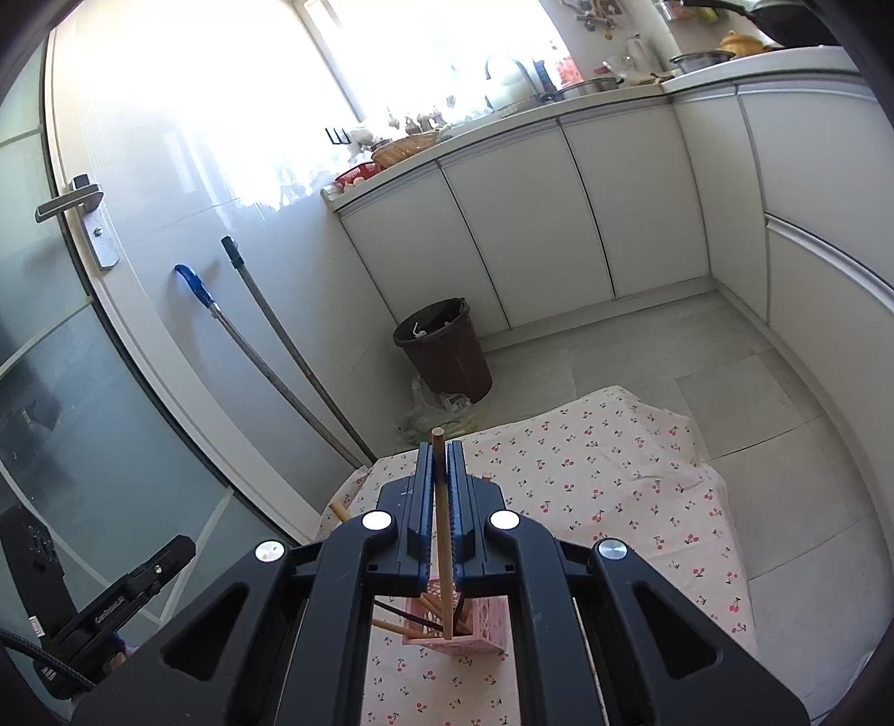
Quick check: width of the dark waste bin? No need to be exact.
21 cm
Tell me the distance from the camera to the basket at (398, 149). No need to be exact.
101 cm
